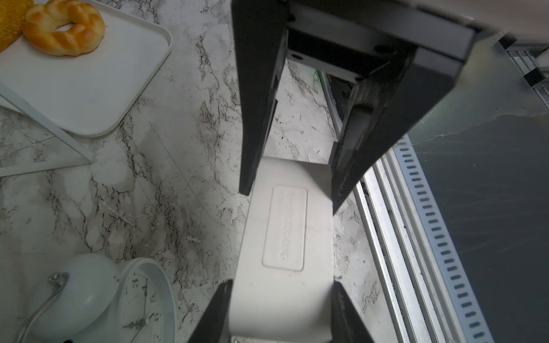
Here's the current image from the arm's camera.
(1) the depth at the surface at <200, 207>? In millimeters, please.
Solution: 285 mm.
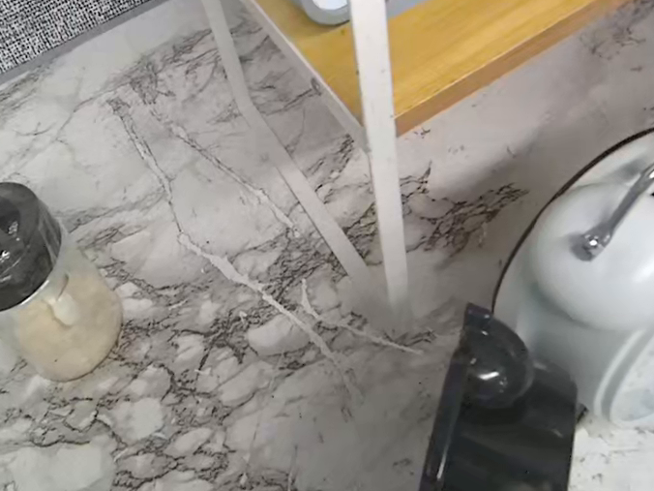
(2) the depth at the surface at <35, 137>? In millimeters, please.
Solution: 478 mm.
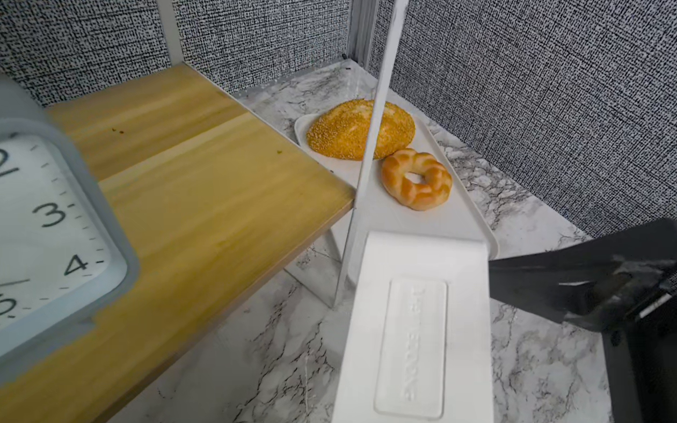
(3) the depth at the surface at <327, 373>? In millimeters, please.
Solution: 344 mm.
